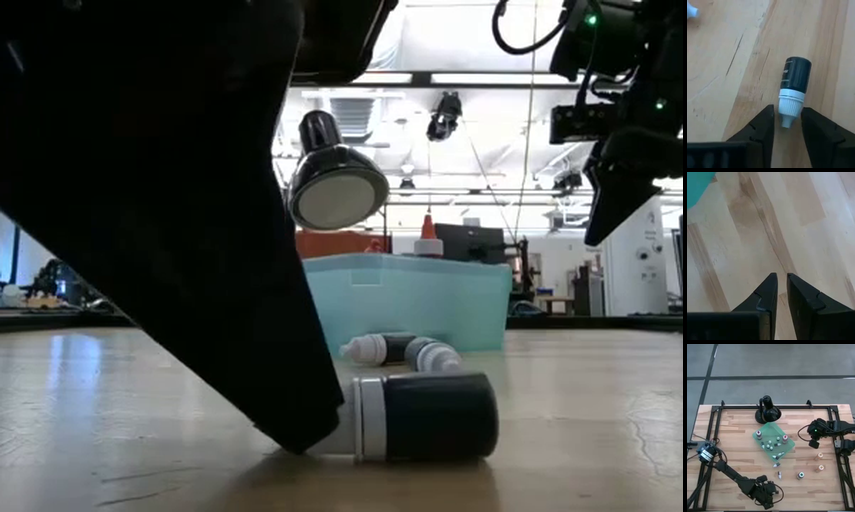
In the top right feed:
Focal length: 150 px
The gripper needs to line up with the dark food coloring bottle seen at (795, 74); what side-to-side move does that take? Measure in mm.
3 right
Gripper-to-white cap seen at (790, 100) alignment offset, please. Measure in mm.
0 right, 12 up
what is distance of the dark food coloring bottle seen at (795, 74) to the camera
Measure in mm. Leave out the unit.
100
